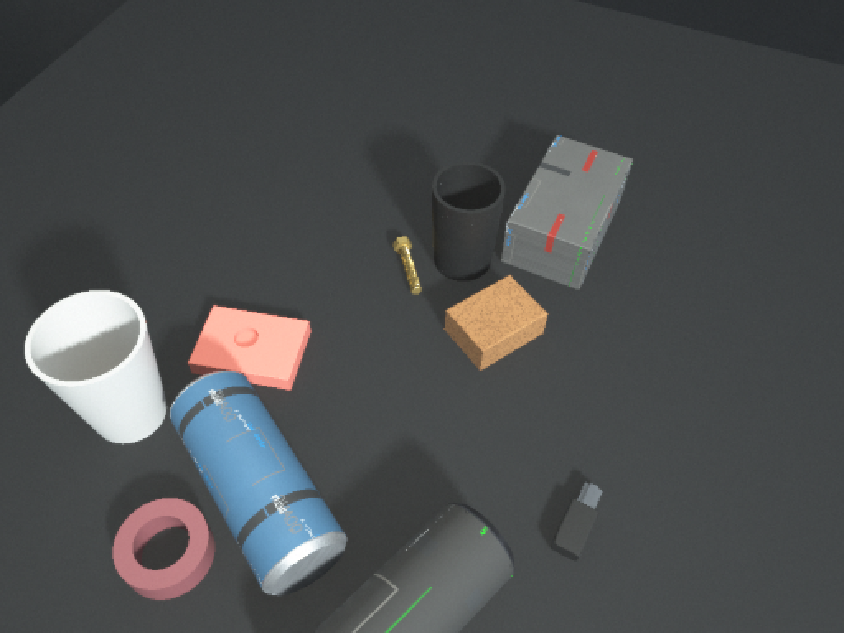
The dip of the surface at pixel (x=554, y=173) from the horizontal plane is 0°.
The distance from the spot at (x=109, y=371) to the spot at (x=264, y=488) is 10.8cm.
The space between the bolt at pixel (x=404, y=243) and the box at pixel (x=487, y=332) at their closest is 3.6cm.
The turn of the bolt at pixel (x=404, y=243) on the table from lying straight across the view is 76°.
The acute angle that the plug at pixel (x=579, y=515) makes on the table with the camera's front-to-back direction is 28°.
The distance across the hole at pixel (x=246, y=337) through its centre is 1.7cm.
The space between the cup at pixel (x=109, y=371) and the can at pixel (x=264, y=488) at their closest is 1.4cm.
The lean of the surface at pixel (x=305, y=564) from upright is 1°.
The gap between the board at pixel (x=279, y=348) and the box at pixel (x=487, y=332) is 9.7cm.
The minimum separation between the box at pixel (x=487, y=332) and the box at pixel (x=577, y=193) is 2.9cm.
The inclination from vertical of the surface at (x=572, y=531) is 90°.
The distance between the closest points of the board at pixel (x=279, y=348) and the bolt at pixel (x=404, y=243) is 8.0cm.
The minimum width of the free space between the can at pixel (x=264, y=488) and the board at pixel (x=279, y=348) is 1.5cm.
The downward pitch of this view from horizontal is 54°.
